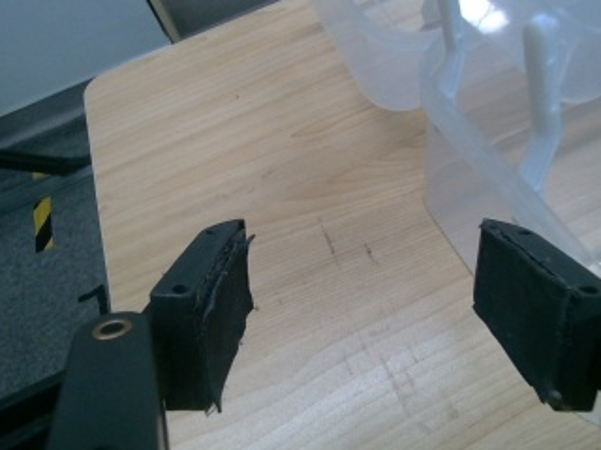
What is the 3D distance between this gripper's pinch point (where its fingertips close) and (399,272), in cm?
14.3

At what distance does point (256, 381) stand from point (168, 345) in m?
0.174

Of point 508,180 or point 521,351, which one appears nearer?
point 521,351

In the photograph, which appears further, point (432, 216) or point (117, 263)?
point (117, 263)

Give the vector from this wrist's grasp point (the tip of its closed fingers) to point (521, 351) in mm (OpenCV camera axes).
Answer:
(31, 19, -30)

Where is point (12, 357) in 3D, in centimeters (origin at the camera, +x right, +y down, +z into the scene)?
(-66.4, 30.6, 96.7)

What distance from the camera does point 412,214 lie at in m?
0.265

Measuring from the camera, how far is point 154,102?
0.376 metres

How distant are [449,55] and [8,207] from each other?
137.1 cm

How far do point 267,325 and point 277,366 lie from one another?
26 millimetres

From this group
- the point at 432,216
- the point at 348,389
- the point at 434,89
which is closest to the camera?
the point at 434,89

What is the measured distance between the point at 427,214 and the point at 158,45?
1.329m

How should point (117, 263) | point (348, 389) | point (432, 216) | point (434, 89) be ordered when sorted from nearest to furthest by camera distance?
point (434, 89) < point (348, 389) < point (432, 216) < point (117, 263)

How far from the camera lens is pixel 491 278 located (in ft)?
0.307

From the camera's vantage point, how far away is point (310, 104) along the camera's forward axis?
0.336 m

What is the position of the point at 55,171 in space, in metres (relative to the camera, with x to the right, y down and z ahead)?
(-0.696, -0.152, 1.188)

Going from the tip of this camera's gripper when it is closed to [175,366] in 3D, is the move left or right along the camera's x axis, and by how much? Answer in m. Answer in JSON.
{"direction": "left", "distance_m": 0.037}

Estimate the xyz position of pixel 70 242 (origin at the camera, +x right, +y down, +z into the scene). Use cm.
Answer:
(-60.4, 4.7, 109.8)

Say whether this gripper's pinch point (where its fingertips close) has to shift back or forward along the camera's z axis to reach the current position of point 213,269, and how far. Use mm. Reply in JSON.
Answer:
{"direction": "back", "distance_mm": 31}

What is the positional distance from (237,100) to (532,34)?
0.267m

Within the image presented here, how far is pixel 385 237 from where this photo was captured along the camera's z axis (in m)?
0.261

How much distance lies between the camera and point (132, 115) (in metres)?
0.373

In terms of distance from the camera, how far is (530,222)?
0.147 metres

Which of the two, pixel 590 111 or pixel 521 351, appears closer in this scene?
pixel 521 351

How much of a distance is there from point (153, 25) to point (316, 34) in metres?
1.104

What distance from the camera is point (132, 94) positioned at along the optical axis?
0.388m

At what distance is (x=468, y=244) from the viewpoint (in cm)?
23.3
